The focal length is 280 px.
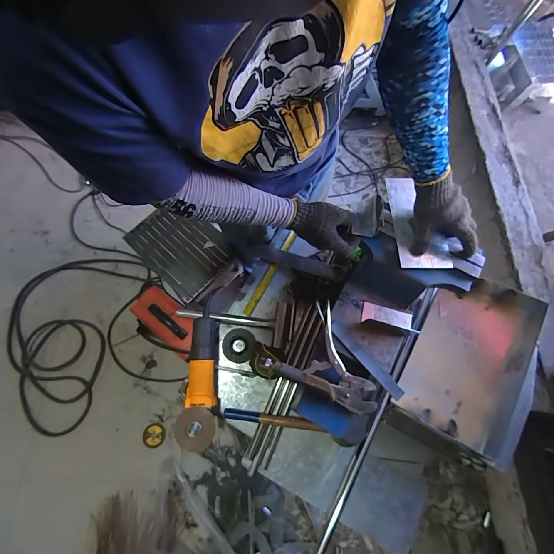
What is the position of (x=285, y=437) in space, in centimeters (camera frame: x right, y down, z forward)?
(2.0, 38.2, 67.7)

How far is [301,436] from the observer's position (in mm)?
680

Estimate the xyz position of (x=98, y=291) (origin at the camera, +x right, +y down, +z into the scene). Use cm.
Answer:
(-83.5, 6.9, 130.3)

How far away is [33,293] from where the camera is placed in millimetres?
1282

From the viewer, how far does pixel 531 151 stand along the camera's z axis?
1.325 metres

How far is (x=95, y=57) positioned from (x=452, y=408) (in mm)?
843

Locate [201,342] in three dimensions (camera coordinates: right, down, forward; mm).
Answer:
(-183, 159, 681)

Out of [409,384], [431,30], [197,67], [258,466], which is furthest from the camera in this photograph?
[409,384]

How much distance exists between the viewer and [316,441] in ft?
2.233

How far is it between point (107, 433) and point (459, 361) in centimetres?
124.6

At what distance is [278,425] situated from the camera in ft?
2.105

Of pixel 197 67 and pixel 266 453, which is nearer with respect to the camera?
pixel 197 67

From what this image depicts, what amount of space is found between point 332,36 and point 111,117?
0.217 meters

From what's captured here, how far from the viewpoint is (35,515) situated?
107.6 cm

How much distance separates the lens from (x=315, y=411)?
54.3 cm

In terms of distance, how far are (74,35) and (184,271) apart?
817mm

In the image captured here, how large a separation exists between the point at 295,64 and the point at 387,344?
0.496 m

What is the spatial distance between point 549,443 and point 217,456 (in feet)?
3.812

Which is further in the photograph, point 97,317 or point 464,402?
point 97,317

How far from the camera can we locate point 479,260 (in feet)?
1.829

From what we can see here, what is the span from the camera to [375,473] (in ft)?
2.161

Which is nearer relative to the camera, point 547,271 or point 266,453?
point 266,453

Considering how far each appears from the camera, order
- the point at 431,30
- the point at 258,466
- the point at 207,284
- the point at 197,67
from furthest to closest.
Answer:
the point at 207,284 → the point at 258,466 → the point at 431,30 → the point at 197,67
